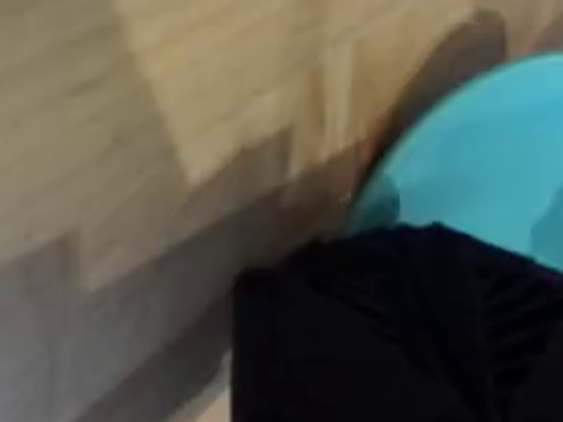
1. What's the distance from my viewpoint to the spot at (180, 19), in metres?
Its depth is about 0.112 metres.
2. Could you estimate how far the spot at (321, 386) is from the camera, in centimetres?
The camera is 14.1 centimetres from the spot at (321, 386).
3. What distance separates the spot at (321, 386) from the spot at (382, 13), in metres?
Estimated: 0.082 metres.
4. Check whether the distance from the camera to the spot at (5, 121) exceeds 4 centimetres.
Yes
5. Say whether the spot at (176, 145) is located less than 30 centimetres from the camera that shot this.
Yes
